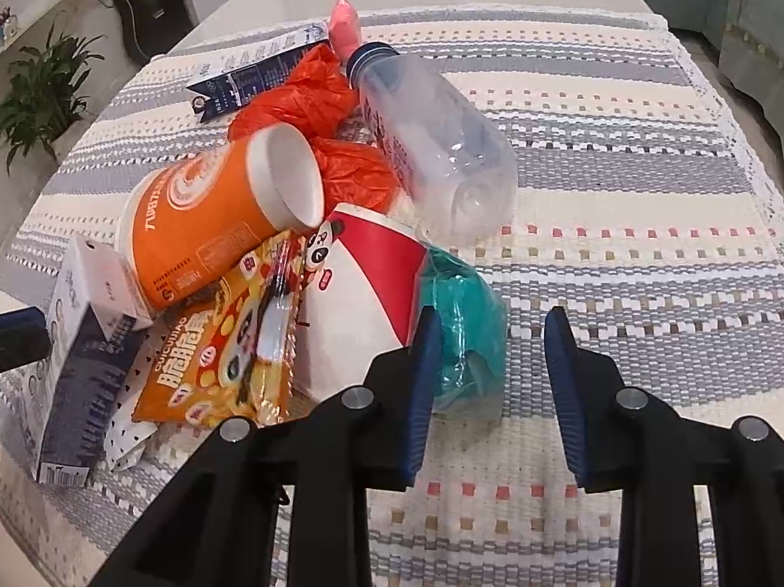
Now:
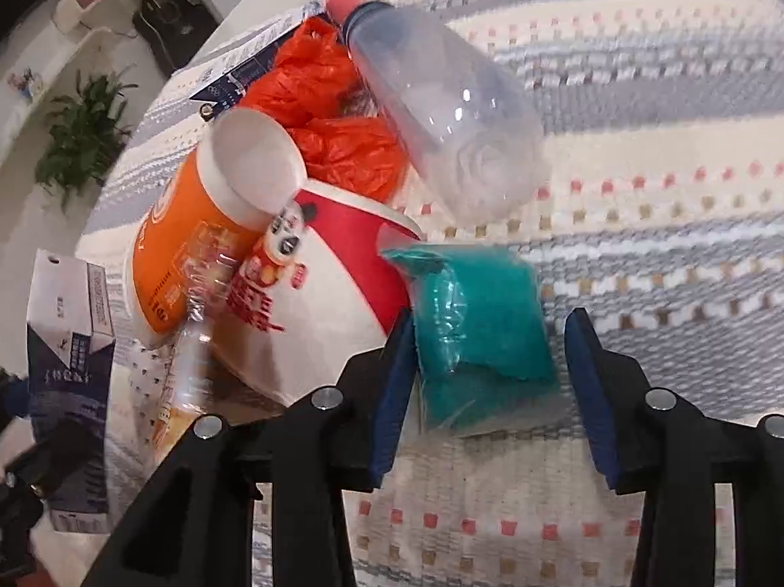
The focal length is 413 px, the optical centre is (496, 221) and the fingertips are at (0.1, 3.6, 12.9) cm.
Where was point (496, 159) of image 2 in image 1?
[478, 198]
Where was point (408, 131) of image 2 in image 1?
[410, 163]
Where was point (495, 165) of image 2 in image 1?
[476, 203]
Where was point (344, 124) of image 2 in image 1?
[342, 146]
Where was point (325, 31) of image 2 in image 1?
[330, 59]
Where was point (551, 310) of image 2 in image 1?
[508, 318]
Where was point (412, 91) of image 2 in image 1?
[415, 130]
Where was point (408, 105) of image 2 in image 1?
[411, 142]
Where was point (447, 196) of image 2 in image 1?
[436, 222]
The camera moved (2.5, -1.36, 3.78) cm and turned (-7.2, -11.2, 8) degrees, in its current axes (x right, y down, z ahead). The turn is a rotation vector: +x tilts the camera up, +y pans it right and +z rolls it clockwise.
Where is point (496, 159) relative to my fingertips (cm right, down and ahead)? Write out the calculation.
In image 1: (478, 198)
Lens distortion: small
With the camera's turn undone = (478, 198) rotated by (7.2, 11.2, -8) degrees = (553, 142)
Parallax in x = 553 - 496 = 57 px
Pixels from centre = 553 - 496 = 57 px
Depth = (focal length * move right - pixels from centre * move ahead) / parallax = (413 * 2.5 - 57 * 3.78) / 57 = (1032.5 - 215.46) / 57 = 817.04 / 57 = 14.3 cm
Right of the camera = (x - centre x) * depth / focal length = (496 - 496) * 14.3 / 413 = 0.0 cm
Down from the camera = (y - centre y) * depth / focal length = (159 - 221) * 14.3 / 413 = -2.1 cm
From the fingertips = (right, down, depth) - fingertips = (0.0, -2.1, 14.3) - (0.1, 3.6, 12.9) = (-0.1, -5.7, 1.4) cm
Between the fingers? no
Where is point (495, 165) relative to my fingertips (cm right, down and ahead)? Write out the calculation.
In image 1: (476, 203)
Lens distortion: small
With the camera's turn undone = (476, 203) rotated by (7.2, 11.2, -8) degrees = (551, 147)
Parallax in x = 551 - 495 = 56 px
Pixels from centre = 551 - 496 = 55 px
Depth = (focal length * move right - pixels from centre * move ahead) / parallax = (413 * 2.5 - 55 * 3.78) / 56 = (1032.5 - 207.9) / 56 = 824.6 / 56 = 14.7 cm
Right of the camera = (x - centre x) * depth / focal length = (495 - 496) * 14.7 / 413 = 0.0 cm
Down from the camera = (y - centre y) * depth / focal length = (165 - 221) * 14.7 / 413 = -2.0 cm
From the fingertips = (right, down, depth) - fingertips = (0.0, -2.0, 14.7) - (0.1, 3.6, 12.9) = (-0.1, -5.6, 1.8) cm
Between the fingers? no
